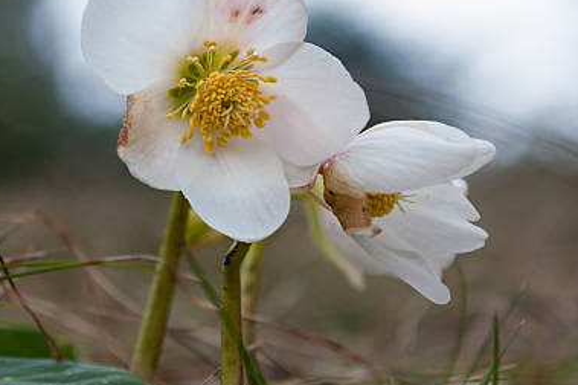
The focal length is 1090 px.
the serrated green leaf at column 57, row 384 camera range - 24.1 cm
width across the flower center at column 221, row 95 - 2.3 cm
